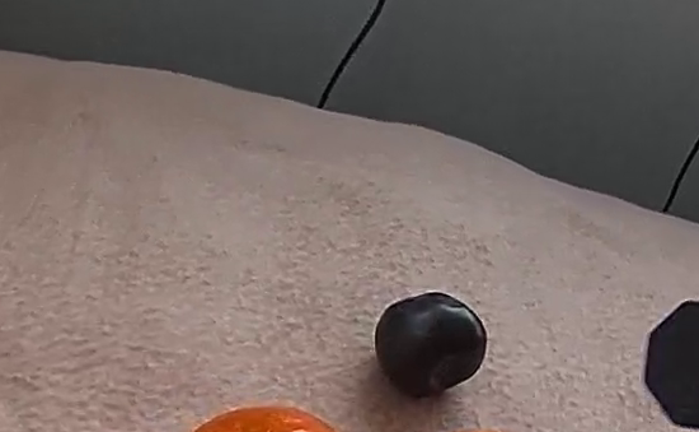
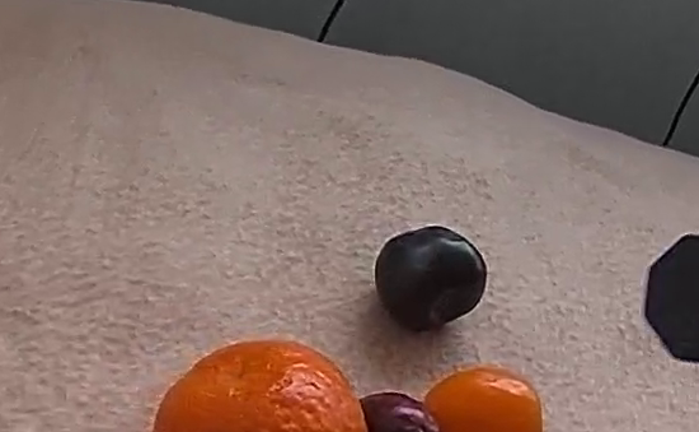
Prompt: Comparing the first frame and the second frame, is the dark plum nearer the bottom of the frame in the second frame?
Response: no

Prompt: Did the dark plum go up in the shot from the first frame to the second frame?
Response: yes

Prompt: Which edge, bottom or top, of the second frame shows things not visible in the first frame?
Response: bottom

